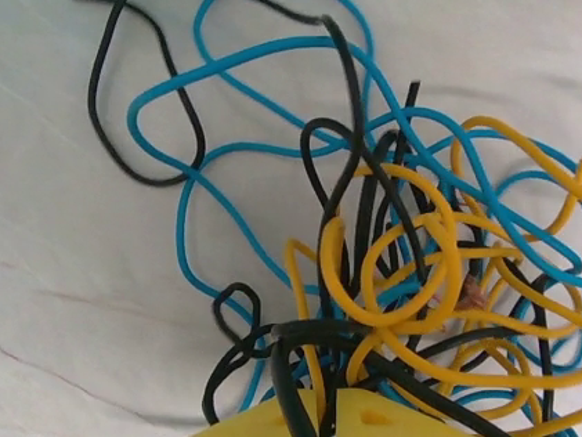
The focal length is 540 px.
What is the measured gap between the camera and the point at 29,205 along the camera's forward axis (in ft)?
0.429

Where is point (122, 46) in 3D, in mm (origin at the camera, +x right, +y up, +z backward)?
(-40, 41, -131)

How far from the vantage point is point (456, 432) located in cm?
7.3

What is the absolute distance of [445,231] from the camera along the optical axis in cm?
10.0

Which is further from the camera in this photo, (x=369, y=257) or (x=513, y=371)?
(x=513, y=371)

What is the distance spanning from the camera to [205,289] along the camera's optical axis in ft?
0.433

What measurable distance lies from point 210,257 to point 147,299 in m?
0.018

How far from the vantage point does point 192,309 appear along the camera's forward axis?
0.433ft

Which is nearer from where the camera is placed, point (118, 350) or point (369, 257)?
point (369, 257)

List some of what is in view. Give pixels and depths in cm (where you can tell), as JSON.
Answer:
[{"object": "marble-veined table", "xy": [0, 296], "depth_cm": 13.1}, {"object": "cables", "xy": [443, 268]}]

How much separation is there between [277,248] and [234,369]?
0.031 m

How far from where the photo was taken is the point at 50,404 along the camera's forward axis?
0.430 feet

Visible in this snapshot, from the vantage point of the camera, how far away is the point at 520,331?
115 millimetres

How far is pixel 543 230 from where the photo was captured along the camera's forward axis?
0.425 ft

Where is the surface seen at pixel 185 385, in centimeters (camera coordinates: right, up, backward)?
(-2.5, -4.0, -13.2)

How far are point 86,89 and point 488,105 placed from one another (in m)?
0.098

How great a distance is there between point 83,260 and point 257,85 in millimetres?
59

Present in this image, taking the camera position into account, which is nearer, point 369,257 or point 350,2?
point 369,257
